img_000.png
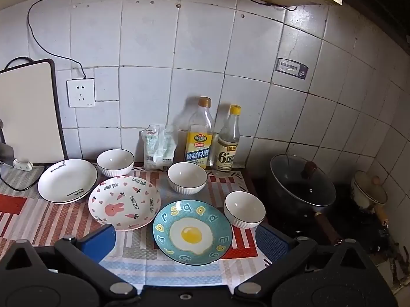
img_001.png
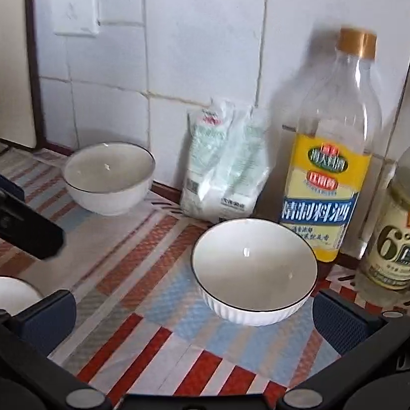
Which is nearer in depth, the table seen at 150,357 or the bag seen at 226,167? the table
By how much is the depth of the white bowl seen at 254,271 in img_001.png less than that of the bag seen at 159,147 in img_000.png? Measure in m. 0.316 meters
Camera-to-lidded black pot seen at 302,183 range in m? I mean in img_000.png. 0.615 meters
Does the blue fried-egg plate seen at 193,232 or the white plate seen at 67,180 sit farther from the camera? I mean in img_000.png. the white plate
